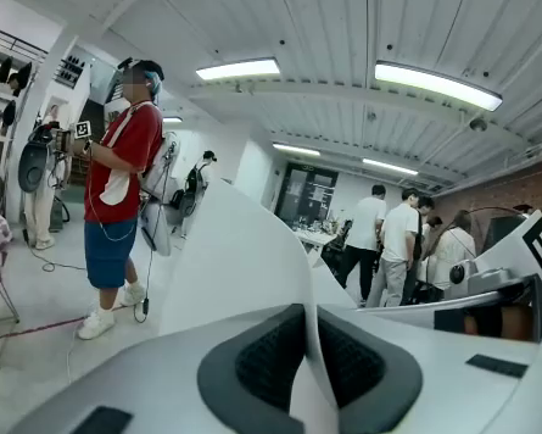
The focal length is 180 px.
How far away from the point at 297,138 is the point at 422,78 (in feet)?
11.943

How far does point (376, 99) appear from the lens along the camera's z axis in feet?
6.234

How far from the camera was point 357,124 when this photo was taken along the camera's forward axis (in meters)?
2.965

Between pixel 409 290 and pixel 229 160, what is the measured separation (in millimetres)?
4354

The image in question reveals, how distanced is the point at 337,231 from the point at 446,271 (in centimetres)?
274.3

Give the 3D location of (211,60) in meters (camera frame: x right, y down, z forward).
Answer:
(-1.017, -2.409, 2.340)

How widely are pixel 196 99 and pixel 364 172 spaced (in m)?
4.521

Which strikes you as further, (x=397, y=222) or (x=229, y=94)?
(x=229, y=94)

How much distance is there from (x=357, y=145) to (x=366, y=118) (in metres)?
1.259

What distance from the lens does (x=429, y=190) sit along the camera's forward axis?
3953mm

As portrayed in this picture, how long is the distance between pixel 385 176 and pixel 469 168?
213.7 cm

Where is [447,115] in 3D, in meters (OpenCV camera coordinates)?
(2.179, -1.308, 1.497)

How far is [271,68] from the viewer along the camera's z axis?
1711mm

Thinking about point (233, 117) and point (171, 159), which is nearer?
point (171, 159)

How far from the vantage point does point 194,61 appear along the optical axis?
2.433 metres

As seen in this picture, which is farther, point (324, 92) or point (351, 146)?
point (351, 146)

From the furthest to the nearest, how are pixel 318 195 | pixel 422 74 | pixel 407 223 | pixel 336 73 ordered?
pixel 318 195, pixel 336 73, pixel 407 223, pixel 422 74

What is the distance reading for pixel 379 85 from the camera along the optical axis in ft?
5.923

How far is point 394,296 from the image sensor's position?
1.562m

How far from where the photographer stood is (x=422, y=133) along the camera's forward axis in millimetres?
2291

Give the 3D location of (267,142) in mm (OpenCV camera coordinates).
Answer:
(-135, -2046, 4849)

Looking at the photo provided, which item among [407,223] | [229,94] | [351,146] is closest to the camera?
[407,223]

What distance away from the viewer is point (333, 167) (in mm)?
4743
